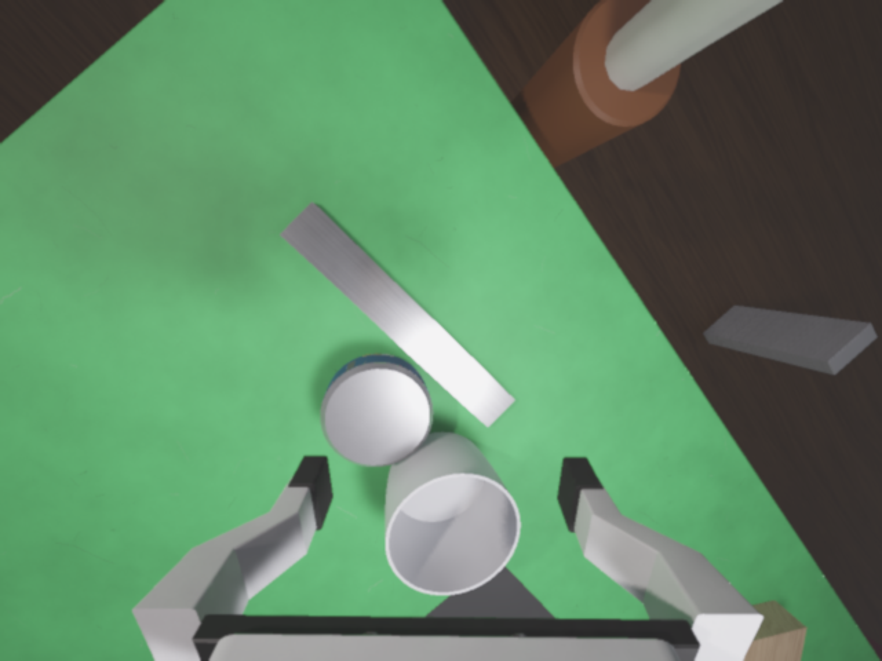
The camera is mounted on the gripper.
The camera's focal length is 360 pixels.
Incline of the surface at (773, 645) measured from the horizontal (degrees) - 0 deg
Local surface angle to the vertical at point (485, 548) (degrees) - 2 deg
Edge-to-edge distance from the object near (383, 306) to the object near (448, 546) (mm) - 20 millimetres
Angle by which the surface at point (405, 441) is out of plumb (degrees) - 90 deg
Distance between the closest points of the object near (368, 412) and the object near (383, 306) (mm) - 5 millimetres
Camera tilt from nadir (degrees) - 15 deg
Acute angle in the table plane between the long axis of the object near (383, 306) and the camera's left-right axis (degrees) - 45 deg
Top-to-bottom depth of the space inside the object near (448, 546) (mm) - 70 millimetres
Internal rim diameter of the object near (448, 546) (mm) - 95 millimetres
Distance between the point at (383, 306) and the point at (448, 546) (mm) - 212 millimetres
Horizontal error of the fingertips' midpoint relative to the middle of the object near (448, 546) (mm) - 113 millimetres
